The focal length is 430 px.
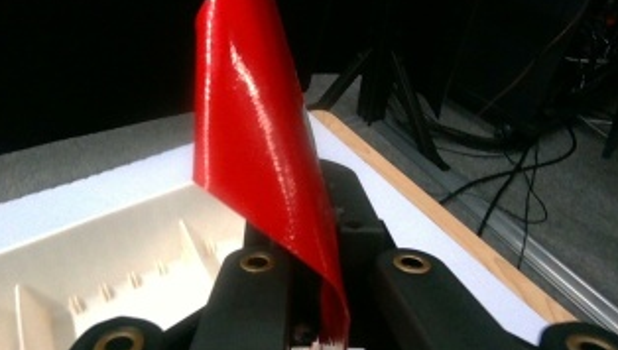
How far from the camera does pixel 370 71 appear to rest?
1.534 meters

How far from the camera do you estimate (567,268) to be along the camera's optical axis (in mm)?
1207

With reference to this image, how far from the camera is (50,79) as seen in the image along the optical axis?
1.161m

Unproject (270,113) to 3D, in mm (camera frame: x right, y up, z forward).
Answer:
(-7, 10, 71)

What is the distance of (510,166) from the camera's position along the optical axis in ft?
4.987

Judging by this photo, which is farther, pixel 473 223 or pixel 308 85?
pixel 308 85

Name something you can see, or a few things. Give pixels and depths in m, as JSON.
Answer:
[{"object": "red bag", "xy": [264, 148], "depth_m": 0.071}]

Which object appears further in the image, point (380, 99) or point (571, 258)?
point (380, 99)

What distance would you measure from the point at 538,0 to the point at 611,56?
520 millimetres

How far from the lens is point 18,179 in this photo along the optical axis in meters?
1.334

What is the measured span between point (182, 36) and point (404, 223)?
107.2cm

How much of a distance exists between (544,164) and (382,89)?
1.971 ft

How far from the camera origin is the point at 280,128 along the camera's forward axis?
2.83 inches

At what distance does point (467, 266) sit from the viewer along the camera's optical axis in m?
0.416

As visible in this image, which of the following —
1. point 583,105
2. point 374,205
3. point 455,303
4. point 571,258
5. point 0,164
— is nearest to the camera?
point 455,303

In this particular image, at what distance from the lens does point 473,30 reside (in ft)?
4.702

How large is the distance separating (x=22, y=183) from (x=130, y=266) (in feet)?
4.104

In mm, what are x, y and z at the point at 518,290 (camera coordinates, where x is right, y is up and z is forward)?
(194, -107, 417)
